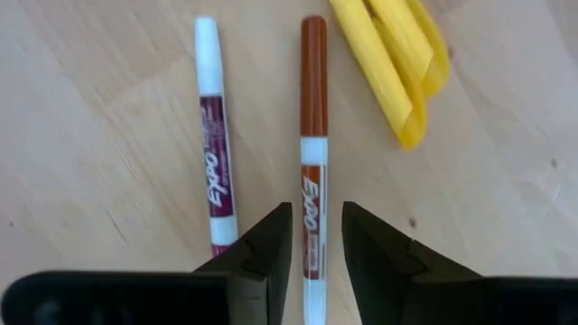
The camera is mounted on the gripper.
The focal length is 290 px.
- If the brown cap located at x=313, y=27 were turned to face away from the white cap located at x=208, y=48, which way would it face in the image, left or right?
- right
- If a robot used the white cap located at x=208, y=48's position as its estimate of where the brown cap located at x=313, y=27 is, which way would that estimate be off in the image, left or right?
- left
